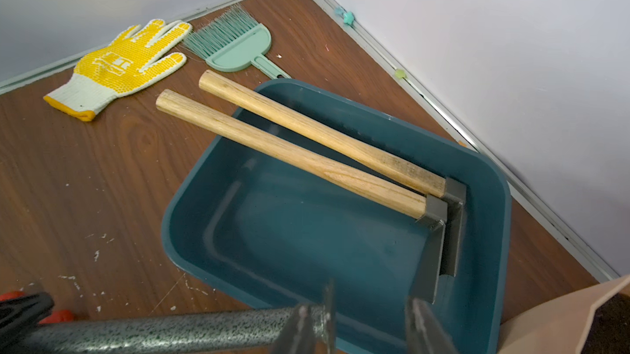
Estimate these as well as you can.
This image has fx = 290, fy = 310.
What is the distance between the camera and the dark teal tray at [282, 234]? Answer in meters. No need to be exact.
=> Roughly 0.38 metres.
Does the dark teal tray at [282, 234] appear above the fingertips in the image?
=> Yes.
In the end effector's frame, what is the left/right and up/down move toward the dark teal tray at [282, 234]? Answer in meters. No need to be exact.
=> Move the gripper 0.10 metres to the left and 0.17 metres down.
